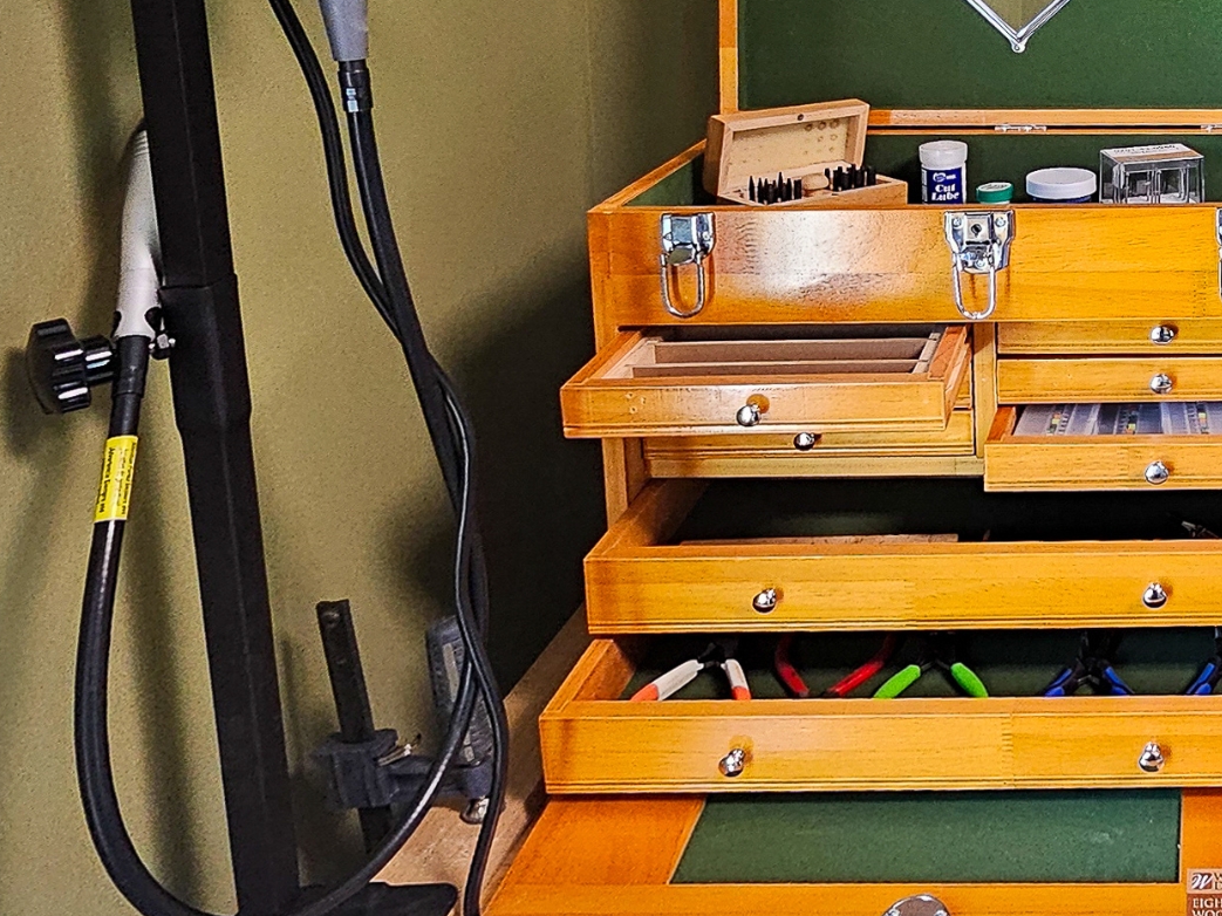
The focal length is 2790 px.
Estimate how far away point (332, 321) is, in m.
1.694
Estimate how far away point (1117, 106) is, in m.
2.040
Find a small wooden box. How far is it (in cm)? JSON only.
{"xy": [794, 155], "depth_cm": 196.5}
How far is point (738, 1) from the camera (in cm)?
203.4
